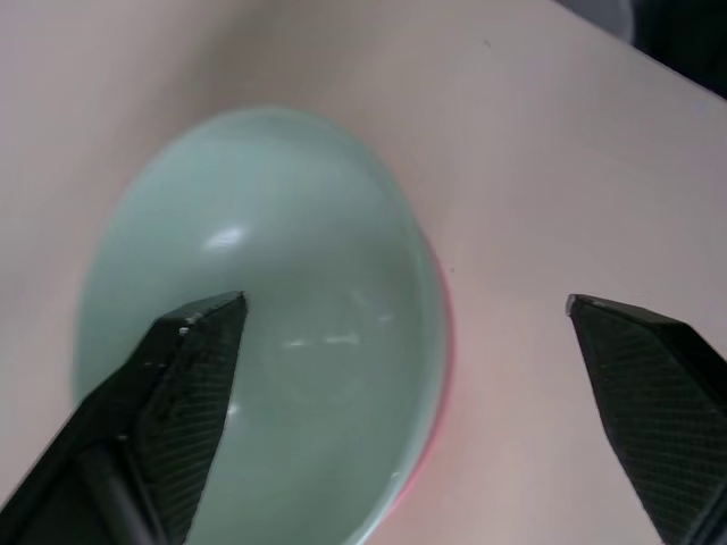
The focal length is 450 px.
Question: Of point (621, 458) and point (91, 275), which has the smaller depth?
Answer: point (621, 458)

Question: Of point (215, 357) and point (299, 210), which has the smaller depth?
Answer: point (215, 357)

Question: Of point (683, 458) and point (489, 481), which has the smaller depth?
Answer: point (683, 458)

